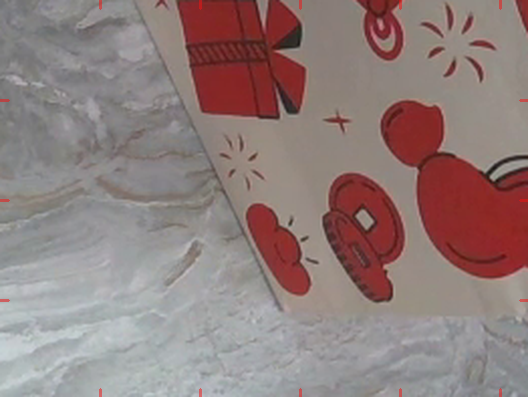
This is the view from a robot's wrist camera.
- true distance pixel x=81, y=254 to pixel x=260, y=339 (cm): 9
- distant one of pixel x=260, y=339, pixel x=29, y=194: pixel x=260, y=339
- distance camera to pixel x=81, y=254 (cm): 30
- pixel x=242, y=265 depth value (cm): 34
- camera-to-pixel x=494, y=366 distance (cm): 42
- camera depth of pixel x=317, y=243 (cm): 31
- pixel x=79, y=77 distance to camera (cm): 30
